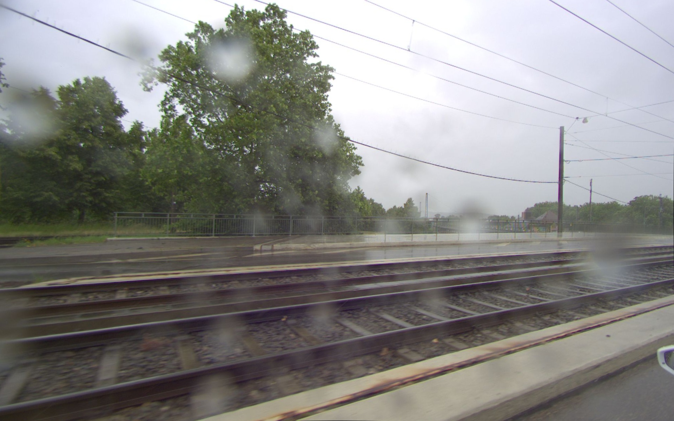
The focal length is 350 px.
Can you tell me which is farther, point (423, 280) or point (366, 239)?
point (366, 239)

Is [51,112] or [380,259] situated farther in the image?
[51,112]

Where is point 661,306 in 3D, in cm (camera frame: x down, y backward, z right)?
(135, -521, 486)

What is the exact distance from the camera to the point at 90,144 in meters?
28.2

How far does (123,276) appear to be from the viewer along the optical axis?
22.8 ft

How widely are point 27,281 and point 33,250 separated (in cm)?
192

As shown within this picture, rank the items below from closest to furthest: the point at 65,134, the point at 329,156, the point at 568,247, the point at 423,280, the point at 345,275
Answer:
the point at 423,280, the point at 345,275, the point at 568,247, the point at 329,156, the point at 65,134

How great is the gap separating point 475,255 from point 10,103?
31.2m

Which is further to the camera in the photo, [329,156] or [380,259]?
[329,156]

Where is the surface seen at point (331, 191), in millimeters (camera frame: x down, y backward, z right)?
(-1320, -21854, -534)

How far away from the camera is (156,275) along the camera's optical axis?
23.9 ft

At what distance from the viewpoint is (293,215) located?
2285cm

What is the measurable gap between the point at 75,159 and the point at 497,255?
95.3 feet

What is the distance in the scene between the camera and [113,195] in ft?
92.4

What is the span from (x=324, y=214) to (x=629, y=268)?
1654 cm

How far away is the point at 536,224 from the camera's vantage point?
115ft

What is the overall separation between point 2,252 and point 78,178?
23.5 m

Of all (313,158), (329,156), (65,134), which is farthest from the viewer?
(65,134)

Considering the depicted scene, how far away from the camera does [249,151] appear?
19555mm

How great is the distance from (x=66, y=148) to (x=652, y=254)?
35.7 metres

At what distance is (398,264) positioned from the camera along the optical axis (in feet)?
31.7

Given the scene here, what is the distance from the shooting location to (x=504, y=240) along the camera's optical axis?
25.0 m

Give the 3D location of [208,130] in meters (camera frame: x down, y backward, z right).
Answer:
(-4.32, -18.80, -7.12)
